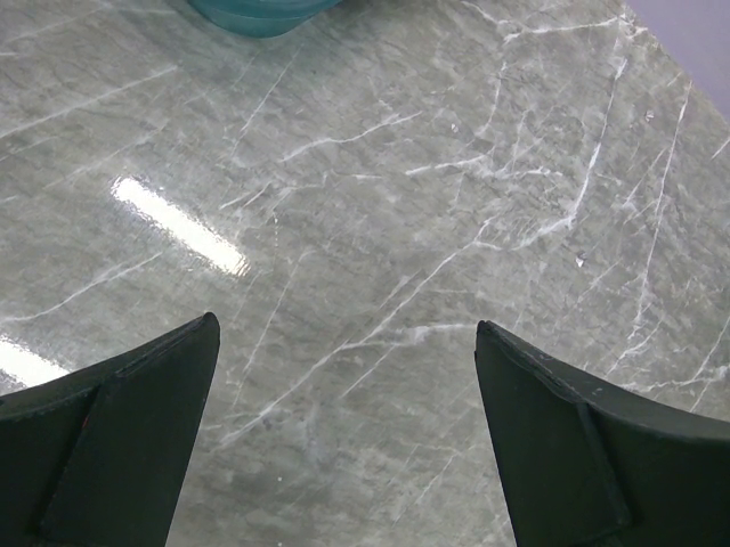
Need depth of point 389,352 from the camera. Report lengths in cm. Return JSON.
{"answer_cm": 34.7}

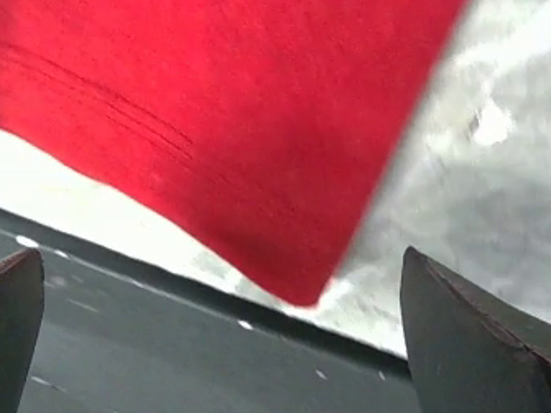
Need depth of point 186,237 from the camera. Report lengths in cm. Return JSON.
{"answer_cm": 18.9}

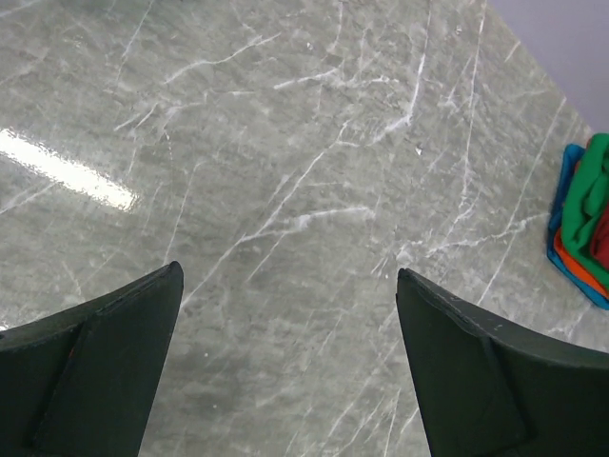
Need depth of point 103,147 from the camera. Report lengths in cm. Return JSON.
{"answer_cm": 28.0}

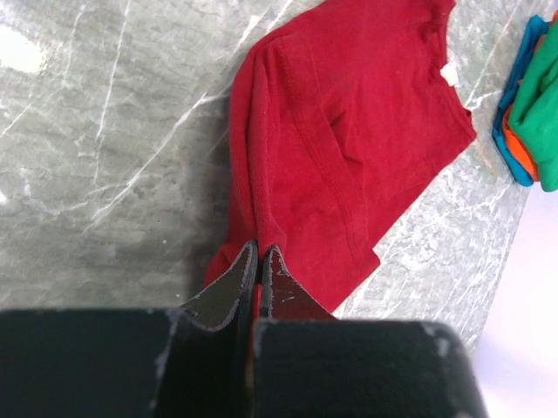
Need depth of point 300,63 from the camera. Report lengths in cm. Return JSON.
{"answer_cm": 26.2}

